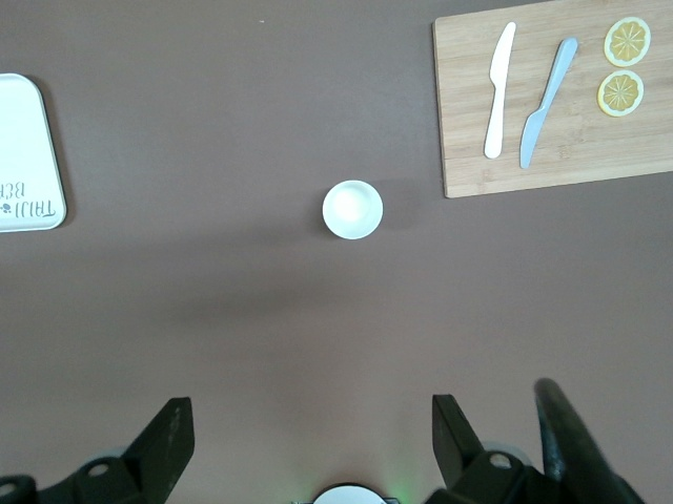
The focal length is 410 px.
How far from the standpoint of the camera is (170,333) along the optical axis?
25.67 inches

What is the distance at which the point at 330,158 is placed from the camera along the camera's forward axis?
0.588 metres

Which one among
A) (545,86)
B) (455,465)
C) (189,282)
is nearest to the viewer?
(455,465)

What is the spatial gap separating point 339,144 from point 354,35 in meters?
0.146

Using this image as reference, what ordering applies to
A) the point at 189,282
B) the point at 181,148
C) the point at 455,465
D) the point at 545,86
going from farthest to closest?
the point at 189,282
the point at 181,148
the point at 545,86
the point at 455,465

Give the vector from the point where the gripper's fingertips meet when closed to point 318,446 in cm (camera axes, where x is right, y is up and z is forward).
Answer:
(-2.4, -27.0, 52.7)

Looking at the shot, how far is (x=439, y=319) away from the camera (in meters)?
0.637

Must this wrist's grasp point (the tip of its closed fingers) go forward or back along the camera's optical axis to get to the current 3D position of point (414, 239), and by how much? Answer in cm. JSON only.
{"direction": "forward", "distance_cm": 44.7}

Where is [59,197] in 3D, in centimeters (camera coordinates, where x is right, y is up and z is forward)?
(-41.9, 8.4, 60.5)

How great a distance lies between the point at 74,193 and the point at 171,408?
0.598 m

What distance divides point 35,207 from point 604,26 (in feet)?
2.754

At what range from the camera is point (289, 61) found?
0.559 m

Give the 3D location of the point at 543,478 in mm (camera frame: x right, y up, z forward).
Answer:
(53, -58, 105)

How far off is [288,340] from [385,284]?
0.588 feet

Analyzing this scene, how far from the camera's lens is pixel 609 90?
1.774 ft

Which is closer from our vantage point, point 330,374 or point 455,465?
point 455,465

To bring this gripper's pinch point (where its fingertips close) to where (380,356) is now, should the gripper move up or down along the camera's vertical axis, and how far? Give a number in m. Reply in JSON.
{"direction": "down", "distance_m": 0.105}

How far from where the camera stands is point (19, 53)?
0.565 metres

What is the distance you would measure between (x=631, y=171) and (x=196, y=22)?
0.639m

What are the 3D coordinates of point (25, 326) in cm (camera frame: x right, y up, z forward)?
(-50.9, -11.8, 65.6)

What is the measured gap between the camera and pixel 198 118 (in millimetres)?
579

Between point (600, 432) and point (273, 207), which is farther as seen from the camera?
point (600, 432)

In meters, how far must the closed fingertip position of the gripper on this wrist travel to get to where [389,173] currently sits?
0.470

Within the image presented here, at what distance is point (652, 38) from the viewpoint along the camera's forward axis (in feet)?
1.724

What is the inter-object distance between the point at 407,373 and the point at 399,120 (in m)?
0.393

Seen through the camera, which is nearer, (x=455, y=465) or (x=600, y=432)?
(x=455, y=465)

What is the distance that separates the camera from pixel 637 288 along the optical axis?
61.7cm
